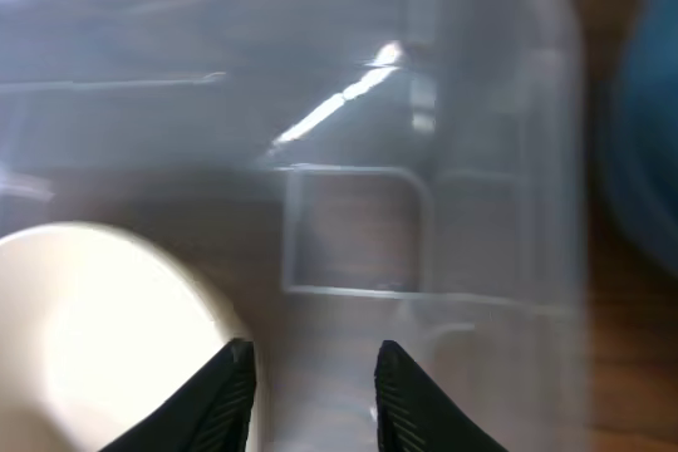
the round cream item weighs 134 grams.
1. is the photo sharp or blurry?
pretty blurry
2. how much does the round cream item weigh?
it weighs 134 grams.
3. Operator check: the cream bowl seen at (50, 327) left or right of TCP?
Left.
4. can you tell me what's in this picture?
a black gripper is reaching over a clear plastic container with a round cream item in it, and there's something blue off to the right on a brown wood-look surface.
5. Project the fingertip-to-cream bowl seen at (50, 327) vector onto the approach axis: how long is it?
Approx. 10.9 cm.
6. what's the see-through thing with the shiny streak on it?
it looks like a clear plastic container or bin.
